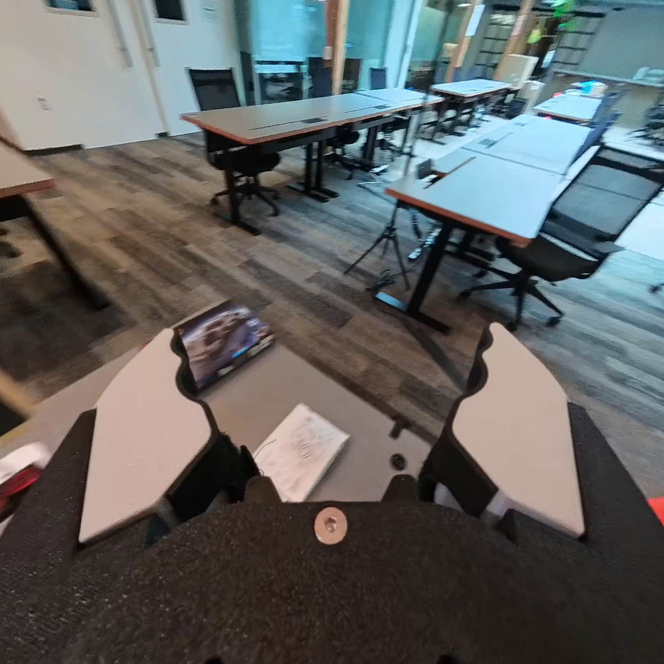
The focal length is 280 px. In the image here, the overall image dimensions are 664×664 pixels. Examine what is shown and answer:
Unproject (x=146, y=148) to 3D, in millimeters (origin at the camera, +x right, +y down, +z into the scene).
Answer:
(-2445, -2413, 3671)

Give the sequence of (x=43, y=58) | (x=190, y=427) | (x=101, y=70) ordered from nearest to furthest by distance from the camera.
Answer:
(x=190, y=427), (x=43, y=58), (x=101, y=70)

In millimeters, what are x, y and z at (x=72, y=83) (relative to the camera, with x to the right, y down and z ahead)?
(-2895, -2771, 3111)

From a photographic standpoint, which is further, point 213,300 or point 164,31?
point 164,31

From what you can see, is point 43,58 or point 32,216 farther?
point 43,58

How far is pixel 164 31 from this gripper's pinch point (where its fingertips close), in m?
5.449

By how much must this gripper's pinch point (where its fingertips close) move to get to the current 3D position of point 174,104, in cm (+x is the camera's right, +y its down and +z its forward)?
(-222.6, -319.3, 378.4)

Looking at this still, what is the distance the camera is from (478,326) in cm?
192.8

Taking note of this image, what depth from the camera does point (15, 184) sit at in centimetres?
113.5

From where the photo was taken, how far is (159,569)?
0.148ft

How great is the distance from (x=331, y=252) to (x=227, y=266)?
2.842 ft

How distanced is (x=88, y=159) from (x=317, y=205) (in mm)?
2799

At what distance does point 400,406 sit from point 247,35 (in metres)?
5.617

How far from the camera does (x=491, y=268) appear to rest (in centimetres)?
224.8

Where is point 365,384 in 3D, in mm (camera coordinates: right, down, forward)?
(184, 287, 1537)

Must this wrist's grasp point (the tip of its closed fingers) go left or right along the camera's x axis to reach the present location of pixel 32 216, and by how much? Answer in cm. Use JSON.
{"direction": "left", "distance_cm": 154.5}

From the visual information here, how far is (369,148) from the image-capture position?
365.0 cm

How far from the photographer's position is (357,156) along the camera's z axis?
394.0 cm

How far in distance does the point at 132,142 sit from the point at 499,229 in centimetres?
475.6

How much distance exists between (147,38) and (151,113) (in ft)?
2.439

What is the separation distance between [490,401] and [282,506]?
0.061 metres

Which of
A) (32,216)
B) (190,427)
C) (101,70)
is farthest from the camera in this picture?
(101,70)

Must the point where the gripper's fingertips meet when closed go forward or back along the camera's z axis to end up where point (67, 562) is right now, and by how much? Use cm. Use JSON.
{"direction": "back", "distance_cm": 9.5}

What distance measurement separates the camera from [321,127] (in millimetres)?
2309

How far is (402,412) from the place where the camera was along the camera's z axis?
56.61 inches

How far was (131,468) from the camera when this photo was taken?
64 mm
